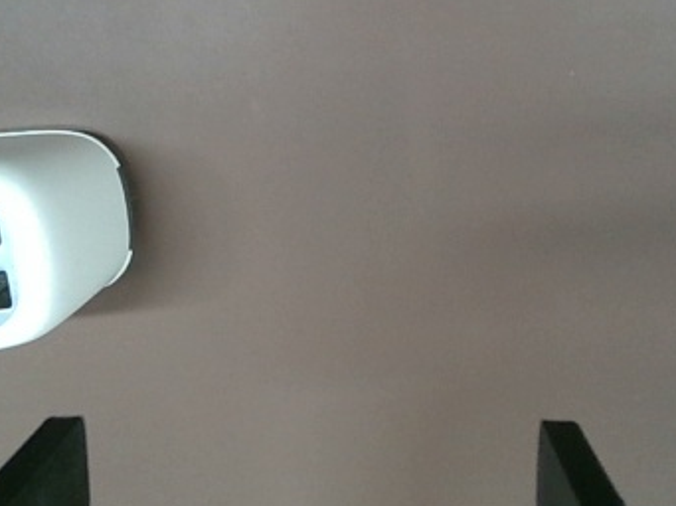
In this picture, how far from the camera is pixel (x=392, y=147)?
around 62.0cm
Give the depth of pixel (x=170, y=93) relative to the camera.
around 61.8cm
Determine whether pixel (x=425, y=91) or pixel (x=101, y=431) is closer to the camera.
pixel (x=425, y=91)
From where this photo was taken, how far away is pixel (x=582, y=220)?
around 62.7cm
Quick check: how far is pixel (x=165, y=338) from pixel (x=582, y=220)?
around 36.7cm
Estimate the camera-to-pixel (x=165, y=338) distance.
around 67.4cm
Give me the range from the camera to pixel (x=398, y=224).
around 63.6cm
